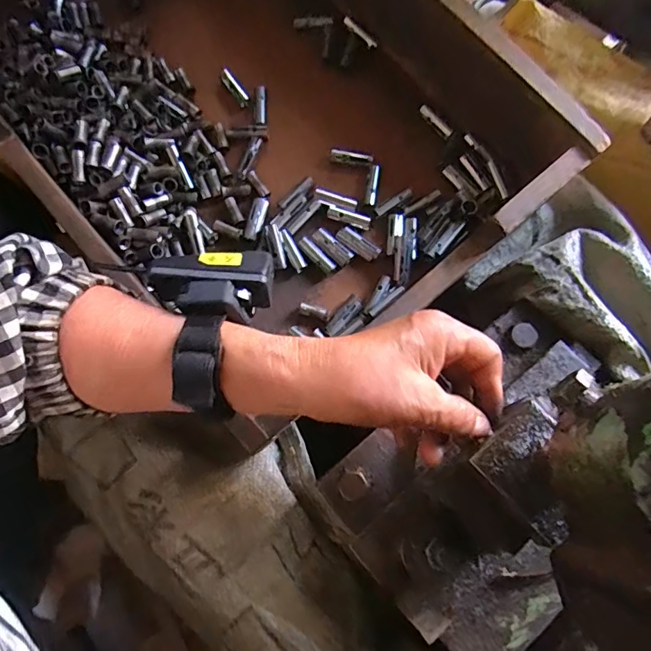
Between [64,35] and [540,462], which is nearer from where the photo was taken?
[540,462]

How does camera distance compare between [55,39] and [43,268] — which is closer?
[43,268]

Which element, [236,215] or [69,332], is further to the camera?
[236,215]

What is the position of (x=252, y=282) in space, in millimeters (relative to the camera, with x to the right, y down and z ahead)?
(-42, -25, 282)

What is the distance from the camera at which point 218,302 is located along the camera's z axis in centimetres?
27.0

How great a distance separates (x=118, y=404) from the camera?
284 millimetres

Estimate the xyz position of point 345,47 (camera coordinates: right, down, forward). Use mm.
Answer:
(18, -255, 444)

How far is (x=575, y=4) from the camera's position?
1.723 feet

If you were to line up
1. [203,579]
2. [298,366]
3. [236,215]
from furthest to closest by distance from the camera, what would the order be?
[236,215], [203,579], [298,366]

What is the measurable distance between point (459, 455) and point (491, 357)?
7.7cm

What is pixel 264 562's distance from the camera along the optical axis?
0.342 metres

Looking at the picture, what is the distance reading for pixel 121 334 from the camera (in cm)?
26.0

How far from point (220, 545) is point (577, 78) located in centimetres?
54.7

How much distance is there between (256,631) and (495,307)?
294 mm

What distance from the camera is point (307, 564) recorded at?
34.5cm

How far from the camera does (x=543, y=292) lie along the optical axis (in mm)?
359

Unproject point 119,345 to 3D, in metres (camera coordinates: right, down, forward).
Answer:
(-0.110, 0.011, 0.258)

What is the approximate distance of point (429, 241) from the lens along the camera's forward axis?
15.71 inches

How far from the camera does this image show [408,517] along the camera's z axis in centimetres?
31.1

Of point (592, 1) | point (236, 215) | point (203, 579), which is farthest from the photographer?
point (592, 1)

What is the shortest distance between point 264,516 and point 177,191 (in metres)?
0.268

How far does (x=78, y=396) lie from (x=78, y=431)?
123 mm

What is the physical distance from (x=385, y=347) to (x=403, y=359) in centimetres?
1.1
